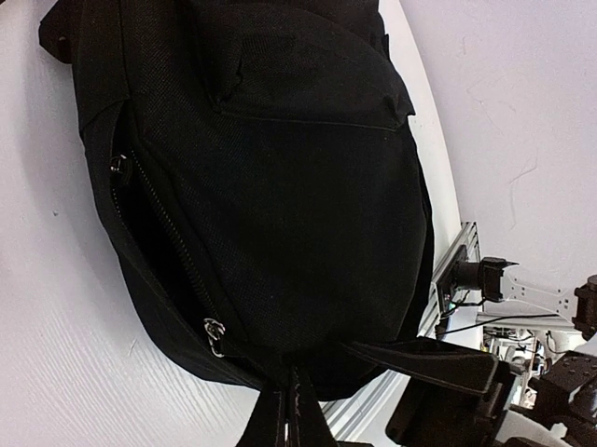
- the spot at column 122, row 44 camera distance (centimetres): 10
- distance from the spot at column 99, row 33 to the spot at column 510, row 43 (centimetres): 77
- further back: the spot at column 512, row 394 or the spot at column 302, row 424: spot at column 512, row 394
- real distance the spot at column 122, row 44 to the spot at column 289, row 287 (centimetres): 13
